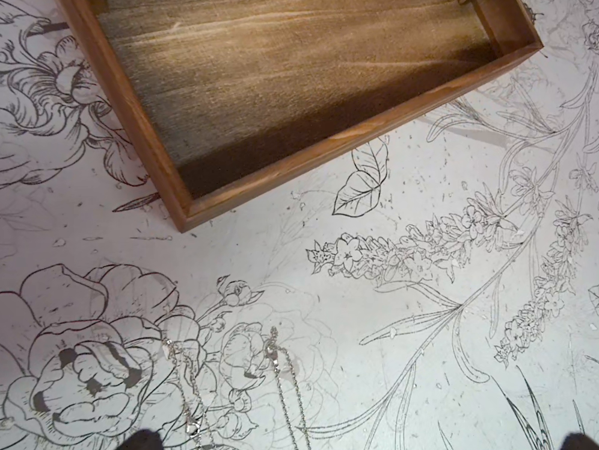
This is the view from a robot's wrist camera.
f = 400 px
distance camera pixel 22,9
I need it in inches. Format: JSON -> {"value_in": 9}
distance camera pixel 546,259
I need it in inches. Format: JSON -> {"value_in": 12}
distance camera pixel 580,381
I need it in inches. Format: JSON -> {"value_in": 11}
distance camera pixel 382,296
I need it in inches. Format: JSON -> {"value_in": 10}
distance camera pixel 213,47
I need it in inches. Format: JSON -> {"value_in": 10}
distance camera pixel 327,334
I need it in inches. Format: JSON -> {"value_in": 9}
